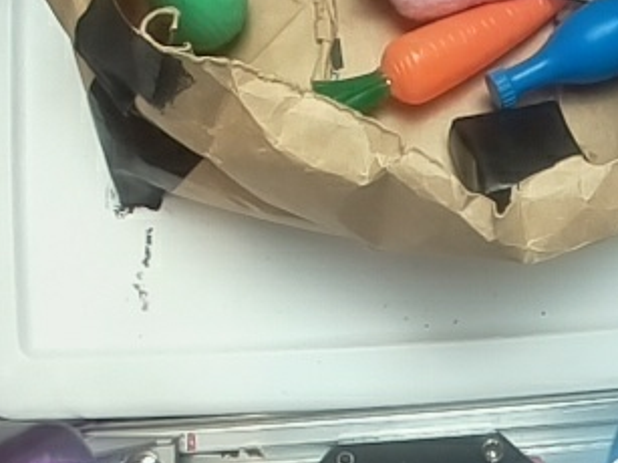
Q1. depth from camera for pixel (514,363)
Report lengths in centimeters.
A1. approximately 28.0 cm

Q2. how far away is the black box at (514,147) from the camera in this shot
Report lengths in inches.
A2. approximately 10.4 in

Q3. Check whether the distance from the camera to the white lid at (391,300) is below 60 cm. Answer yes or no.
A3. yes

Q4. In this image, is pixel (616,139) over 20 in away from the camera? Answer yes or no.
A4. no

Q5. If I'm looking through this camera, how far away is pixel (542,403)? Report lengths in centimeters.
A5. approximately 27.9 cm

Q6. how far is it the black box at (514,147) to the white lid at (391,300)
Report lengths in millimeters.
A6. approximately 82 mm

